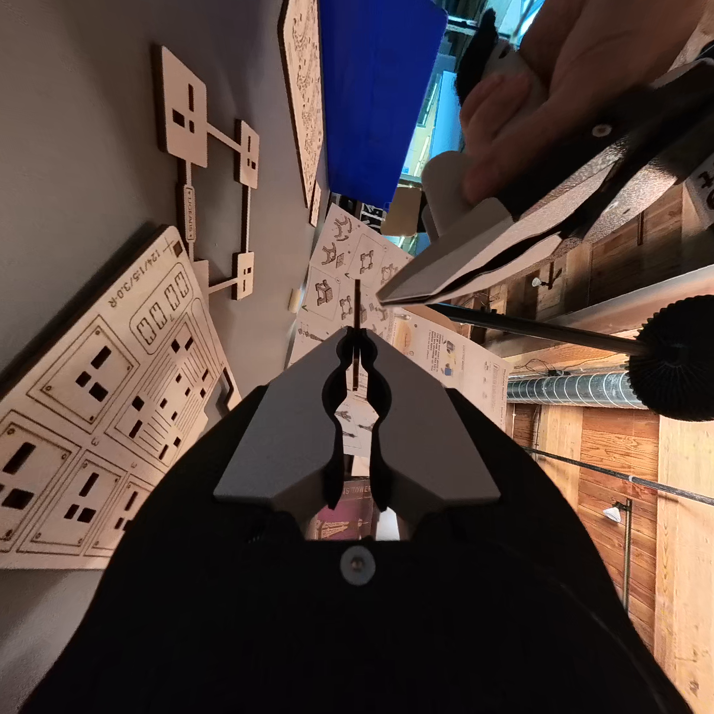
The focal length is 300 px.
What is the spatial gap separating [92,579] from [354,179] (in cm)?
49.4

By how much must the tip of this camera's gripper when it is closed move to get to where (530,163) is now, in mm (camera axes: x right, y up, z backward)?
(72, 65, 29)

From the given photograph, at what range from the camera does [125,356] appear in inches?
3.50

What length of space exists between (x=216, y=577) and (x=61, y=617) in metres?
0.082

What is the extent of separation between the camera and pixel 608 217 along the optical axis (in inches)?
6.04

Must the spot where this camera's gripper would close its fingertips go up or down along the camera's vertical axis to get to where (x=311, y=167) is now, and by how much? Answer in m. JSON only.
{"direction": "up", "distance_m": 0.182}

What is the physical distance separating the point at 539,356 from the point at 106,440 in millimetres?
3721

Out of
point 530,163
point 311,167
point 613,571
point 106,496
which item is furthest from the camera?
point 613,571

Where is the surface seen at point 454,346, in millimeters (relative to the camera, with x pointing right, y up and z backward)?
(197, 21, -602)

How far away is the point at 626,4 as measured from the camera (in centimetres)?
10.4

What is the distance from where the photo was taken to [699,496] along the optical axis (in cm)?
161.9

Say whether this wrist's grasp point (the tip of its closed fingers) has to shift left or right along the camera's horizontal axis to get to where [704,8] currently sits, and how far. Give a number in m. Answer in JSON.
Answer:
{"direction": "right", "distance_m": 0.120}

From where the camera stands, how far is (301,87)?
22.4 centimetres

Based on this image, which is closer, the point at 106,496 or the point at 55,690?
the point at 55,690

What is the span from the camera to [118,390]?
3.48 inches

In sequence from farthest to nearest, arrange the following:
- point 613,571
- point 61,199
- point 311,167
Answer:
point 613,571 → point 311,167 → point 61,199

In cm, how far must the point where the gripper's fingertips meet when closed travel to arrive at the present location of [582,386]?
277.4

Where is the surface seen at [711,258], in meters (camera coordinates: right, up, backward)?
(2.589, 0.720, -2.185)

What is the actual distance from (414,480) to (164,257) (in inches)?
3.92

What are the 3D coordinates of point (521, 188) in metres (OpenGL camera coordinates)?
(0.064, 0.066, -0.117)

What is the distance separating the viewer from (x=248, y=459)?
0.072m

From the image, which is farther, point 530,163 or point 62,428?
point 530,163

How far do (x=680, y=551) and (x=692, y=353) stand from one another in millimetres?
1951

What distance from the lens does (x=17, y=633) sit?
7.2 centimetres

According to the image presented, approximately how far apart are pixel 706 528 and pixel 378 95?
299.8cm

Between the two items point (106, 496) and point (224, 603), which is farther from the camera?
point (106, 496)

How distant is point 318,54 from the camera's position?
273 millimetres
